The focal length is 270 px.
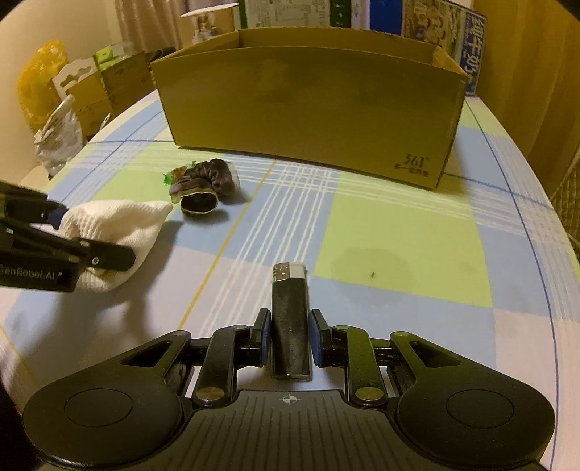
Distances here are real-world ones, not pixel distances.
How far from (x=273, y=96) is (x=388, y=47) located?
232 millimetres

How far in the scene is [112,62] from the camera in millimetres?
935

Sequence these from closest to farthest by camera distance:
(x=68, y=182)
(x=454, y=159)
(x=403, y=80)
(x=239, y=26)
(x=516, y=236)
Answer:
1. (x=403, y=80)
2. (x=516, y=236)
3. (x=454, y=159)
4. (x=68, y=182)
5. (x=239, y=26)

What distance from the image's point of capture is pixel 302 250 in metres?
0.214

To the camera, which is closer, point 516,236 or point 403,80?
point 403,80

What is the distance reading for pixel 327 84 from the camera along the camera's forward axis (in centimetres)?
20.9

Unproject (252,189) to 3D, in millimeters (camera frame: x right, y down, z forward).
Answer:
(-37, -62, 266)

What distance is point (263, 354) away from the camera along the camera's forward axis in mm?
95

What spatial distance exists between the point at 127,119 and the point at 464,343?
2.109ft

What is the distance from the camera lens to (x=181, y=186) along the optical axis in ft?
0.705

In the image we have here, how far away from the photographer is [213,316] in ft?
0.588

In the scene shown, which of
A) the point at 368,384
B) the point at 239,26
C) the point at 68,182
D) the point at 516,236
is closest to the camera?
the point at 368,384

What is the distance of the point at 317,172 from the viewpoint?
0.279 m

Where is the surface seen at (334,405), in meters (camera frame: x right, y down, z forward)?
(0.010, 0.035, 0.055)

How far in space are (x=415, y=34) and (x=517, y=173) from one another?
297 millimetres

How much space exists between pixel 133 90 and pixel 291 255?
1.368 metres

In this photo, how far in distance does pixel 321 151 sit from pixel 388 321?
0.185m

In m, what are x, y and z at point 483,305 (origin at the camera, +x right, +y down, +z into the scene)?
(0.152, 0.043, 0.170)

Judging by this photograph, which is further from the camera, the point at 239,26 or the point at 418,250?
the point at 239,26

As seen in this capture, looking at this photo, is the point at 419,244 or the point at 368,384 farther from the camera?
the point at 419,244

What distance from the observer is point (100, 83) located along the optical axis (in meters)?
0.790

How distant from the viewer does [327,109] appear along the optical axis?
0.751ft

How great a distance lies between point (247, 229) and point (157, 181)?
149 mm
